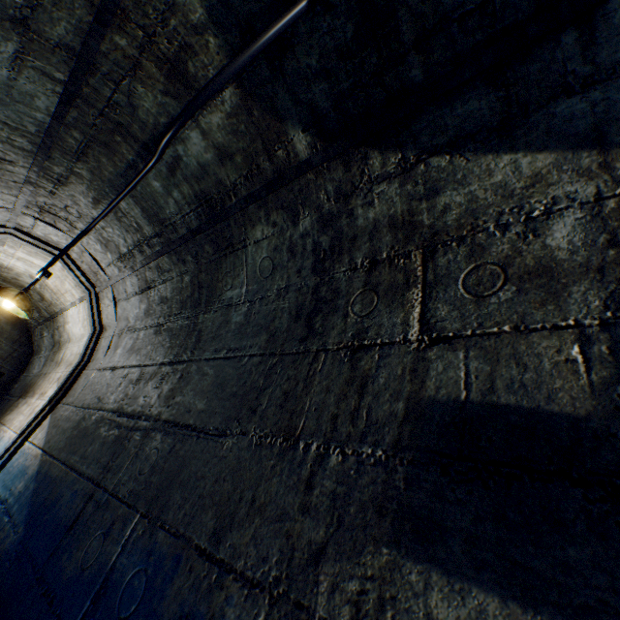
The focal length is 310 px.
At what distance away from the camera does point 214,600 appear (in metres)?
0.76

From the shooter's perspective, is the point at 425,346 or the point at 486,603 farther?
the point at 425,346

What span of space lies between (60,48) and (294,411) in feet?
5.74

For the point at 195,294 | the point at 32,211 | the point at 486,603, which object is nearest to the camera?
the point at 486,603

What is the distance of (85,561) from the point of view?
1.14 meters

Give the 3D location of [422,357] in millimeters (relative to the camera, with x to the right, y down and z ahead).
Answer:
(315, 134, 865)

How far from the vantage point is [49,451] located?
2.12m

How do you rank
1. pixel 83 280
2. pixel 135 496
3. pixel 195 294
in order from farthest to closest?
pixel 83 280
pixel 195 294
pixel 135 496

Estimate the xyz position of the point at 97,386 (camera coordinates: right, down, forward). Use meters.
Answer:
(-1.69, 0.61, 2.47)

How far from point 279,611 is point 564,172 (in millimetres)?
1271

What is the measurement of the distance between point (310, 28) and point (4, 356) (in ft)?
22.0

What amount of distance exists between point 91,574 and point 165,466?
379 mm

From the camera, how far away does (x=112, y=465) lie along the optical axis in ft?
4.90

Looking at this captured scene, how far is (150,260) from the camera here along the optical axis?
2.35 metres

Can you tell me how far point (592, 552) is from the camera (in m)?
0.47

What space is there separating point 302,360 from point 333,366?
6.2 inches

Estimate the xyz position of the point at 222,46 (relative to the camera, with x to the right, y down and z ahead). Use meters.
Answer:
(-0.35, -1.04, 1.22)

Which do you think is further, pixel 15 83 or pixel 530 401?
pixel 15 83

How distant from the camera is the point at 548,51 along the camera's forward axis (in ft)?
2.76

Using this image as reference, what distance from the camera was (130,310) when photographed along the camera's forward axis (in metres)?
2.73

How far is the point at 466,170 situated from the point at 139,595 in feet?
5.32

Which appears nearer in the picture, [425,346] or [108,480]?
[425,346]

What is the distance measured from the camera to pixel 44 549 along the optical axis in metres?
1.35
